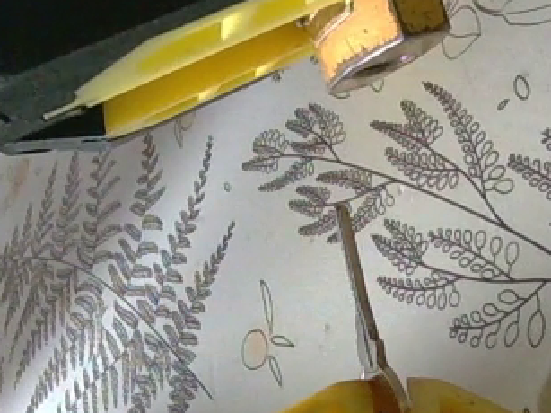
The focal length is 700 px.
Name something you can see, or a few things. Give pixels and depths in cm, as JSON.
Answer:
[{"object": "small brass padlock", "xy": [381, 31], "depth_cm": 8.4}, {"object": "key", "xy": [361, 282], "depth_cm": 12.0}]

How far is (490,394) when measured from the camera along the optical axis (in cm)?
9.8

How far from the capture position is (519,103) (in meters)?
0.105

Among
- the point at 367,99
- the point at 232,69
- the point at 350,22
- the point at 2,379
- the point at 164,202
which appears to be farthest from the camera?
the point at 2,379

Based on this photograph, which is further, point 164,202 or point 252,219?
point 164,202

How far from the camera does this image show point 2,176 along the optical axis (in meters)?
0.308

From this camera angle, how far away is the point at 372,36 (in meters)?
0.086

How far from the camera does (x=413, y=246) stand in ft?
0.380

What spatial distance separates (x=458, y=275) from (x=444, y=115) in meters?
0.028

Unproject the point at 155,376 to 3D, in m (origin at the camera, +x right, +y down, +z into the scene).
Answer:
(-0.027, 0.039, 0.172)

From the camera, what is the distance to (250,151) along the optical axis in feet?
0.535

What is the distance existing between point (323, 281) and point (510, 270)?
0.041 meters

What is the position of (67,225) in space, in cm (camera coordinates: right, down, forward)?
(-6.6, 0.6, 23.9)

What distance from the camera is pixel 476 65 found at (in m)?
0.114

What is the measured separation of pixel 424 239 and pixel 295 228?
0.114 ft

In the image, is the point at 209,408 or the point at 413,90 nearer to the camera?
the point at 413,90

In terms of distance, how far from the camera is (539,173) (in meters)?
0.099

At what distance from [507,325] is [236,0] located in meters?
0.062
